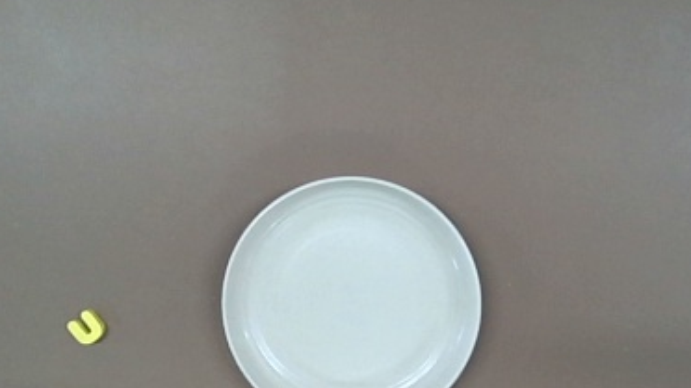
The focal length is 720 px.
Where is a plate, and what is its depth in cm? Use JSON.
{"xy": [352, 292], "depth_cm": 57.0}
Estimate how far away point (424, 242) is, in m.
0.559
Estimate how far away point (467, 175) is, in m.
0.559
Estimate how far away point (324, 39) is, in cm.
54.6
